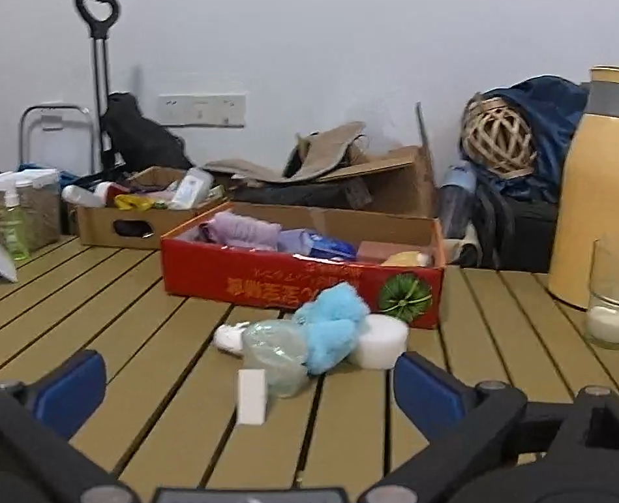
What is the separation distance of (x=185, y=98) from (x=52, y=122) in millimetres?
455

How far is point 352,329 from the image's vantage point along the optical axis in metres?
0.418

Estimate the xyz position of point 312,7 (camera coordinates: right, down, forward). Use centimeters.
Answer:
(2.0, -62.7, 114.4)

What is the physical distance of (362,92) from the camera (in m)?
1.194

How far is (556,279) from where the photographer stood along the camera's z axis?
1.958ft

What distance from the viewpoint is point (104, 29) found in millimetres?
1003

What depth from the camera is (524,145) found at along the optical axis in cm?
101.0

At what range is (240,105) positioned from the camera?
49.00 inches

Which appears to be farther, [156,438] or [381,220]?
[381,220]

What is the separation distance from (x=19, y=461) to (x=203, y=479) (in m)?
0.257

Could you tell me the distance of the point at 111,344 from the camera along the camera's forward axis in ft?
1.462

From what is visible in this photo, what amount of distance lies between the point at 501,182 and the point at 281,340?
2.709 feet

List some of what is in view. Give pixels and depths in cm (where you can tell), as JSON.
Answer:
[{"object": "red box", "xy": [302, 284], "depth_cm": 52.4}, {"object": "glass", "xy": [616, 301]}, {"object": "crinkled clear bag", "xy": [276, 353]}, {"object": "white round puff", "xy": [377, 341], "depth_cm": 42.8}, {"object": "pale purple cloth", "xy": [244, 229], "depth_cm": 61.7}, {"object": "fluffy blue toy", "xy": [332, 327], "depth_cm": 41.9}]

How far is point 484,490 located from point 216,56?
4.288ft

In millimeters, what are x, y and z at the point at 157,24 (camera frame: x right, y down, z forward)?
(-409, -634, 1198)

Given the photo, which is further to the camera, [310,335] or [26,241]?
[26,241]

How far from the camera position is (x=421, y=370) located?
0.122m

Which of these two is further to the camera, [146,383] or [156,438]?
[146,383]
